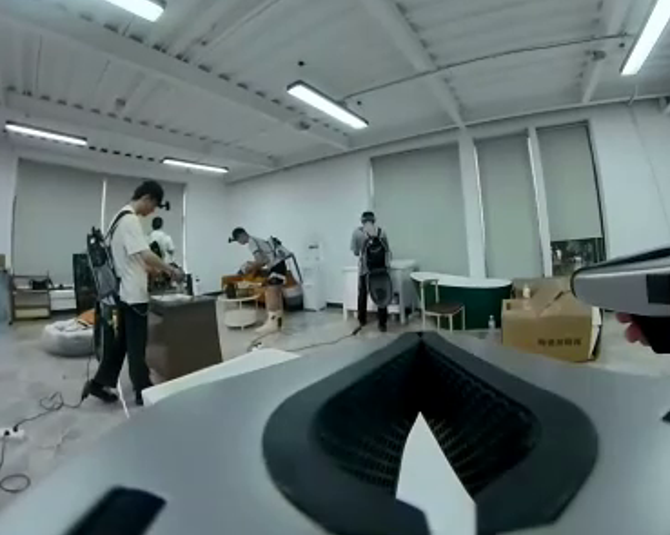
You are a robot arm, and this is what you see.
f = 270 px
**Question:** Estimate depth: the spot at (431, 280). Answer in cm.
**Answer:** 319.5 centimetres

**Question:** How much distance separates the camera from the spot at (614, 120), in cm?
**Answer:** 199.0 centimetres

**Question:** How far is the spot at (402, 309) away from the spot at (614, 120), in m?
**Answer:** 4.050 metres

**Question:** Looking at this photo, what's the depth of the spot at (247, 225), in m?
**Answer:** 6.404 metres

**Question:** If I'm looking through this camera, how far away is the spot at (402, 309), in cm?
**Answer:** 392.3 centimetres

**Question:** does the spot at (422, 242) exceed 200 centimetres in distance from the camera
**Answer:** Yes

